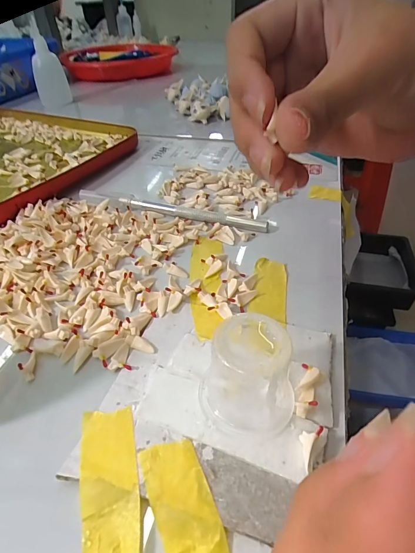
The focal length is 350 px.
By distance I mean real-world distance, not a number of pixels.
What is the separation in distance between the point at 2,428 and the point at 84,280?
3.34 inches

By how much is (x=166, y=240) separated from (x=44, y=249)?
78 mm

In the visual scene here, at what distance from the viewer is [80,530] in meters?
0.114

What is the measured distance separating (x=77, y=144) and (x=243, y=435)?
1.187ft

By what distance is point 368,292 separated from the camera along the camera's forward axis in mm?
1030

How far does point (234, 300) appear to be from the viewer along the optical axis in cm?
18.7

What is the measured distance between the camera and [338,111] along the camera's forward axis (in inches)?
5.20

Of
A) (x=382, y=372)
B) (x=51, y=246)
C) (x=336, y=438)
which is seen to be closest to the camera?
(x=336, y=438)

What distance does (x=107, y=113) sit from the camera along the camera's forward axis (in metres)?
0.591

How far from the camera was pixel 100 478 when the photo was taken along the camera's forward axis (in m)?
0.122

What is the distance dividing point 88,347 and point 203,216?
0.128 meters

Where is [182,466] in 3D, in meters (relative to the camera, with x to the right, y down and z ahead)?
(-0.009, 0.068, 0.124)

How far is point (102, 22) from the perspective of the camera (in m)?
1.161

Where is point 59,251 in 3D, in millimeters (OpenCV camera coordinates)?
(-95, -16, 222)

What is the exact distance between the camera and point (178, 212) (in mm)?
256

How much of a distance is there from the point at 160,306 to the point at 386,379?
97.1 centimetres

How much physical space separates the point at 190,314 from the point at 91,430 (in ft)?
0.233

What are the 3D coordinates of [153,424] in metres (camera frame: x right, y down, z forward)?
(-0.021, 0.058, 0.136)

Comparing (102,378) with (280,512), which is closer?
(280,512)

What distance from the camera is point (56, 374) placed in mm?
159

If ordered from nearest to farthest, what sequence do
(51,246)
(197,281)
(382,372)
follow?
(197,281)
(51,246)
(382,372)

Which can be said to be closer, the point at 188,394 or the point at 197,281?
the point at 188,394
